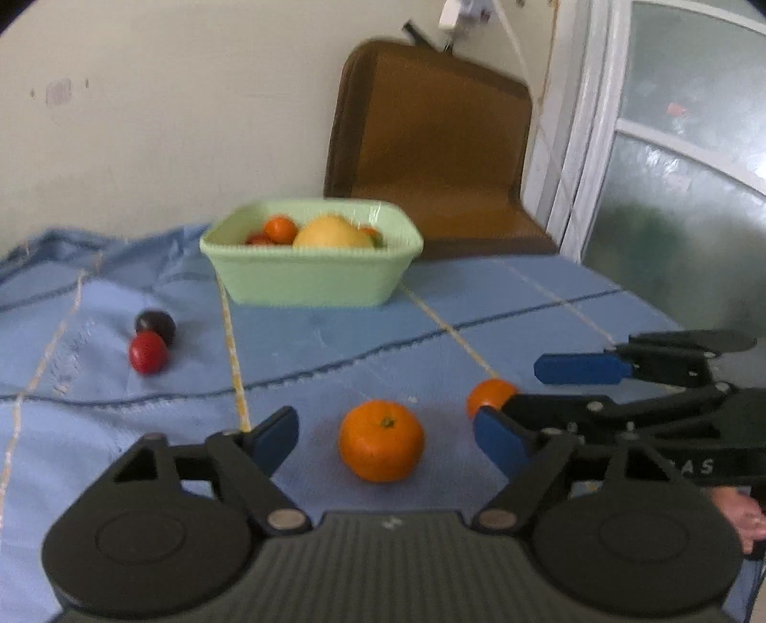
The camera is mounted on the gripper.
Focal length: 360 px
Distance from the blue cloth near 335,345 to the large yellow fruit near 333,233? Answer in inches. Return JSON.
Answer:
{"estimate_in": 3.3}
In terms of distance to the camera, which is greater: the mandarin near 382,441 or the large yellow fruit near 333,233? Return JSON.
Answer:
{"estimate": "large yellow fruit"}
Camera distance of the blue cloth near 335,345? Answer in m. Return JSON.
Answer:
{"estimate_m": 0.232}
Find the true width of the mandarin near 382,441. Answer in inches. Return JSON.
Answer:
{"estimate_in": 1.4}
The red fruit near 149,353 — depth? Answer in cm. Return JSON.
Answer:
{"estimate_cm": 17.4}
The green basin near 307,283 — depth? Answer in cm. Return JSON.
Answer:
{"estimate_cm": 25.2}
